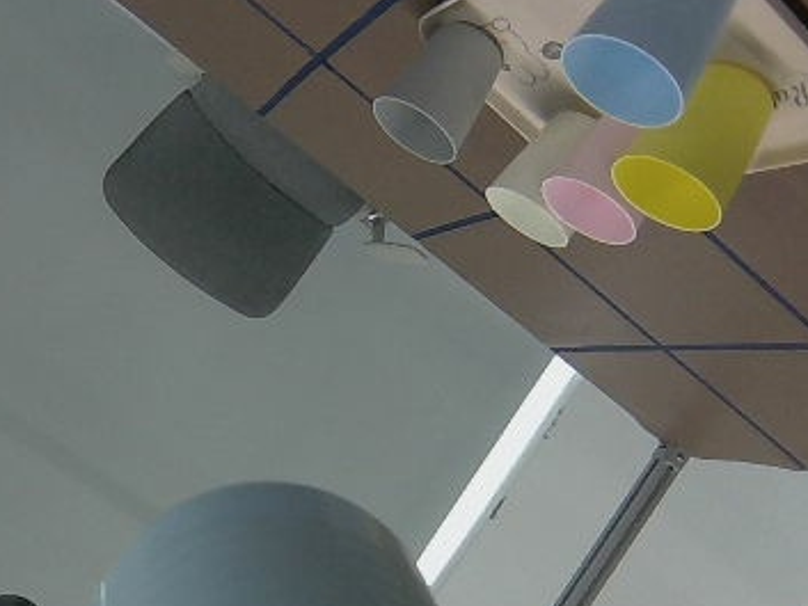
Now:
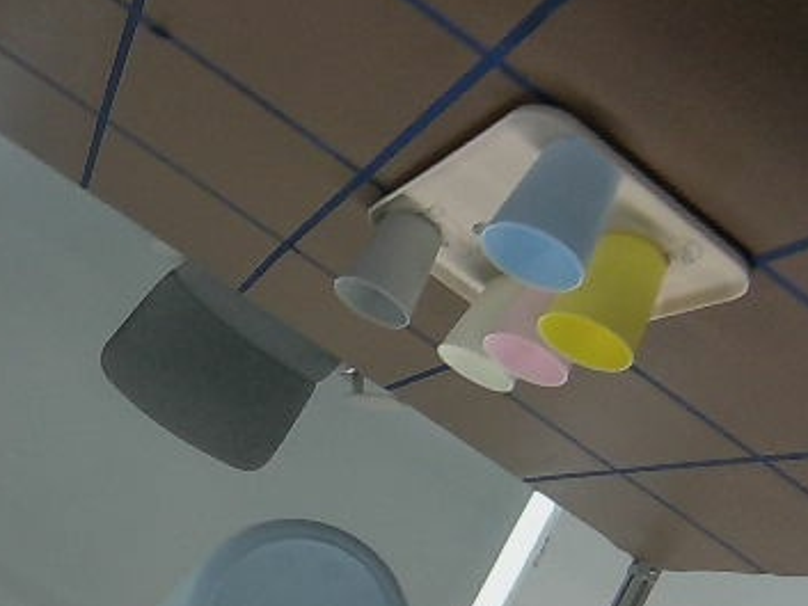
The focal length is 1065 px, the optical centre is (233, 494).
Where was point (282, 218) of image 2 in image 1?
[317, 25]
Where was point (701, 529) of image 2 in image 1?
[745, 418]
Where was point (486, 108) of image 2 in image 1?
out of view
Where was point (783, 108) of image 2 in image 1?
out of view
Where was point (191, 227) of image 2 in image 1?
[209, 32]
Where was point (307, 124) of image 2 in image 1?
out of view
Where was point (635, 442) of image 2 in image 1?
[690, 317]
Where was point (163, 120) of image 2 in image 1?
out of view
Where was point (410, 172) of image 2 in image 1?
out of view
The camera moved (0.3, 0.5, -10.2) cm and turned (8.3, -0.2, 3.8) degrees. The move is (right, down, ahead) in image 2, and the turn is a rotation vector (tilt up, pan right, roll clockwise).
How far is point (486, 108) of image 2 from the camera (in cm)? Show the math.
Match in image 1: out of view, so can't triangulate
Estimated depth ≈ 71.7 cm
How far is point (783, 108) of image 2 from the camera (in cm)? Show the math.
Match in image 1: out of view, so can't triangulate
Estimated depth ≈ 58.9 cm
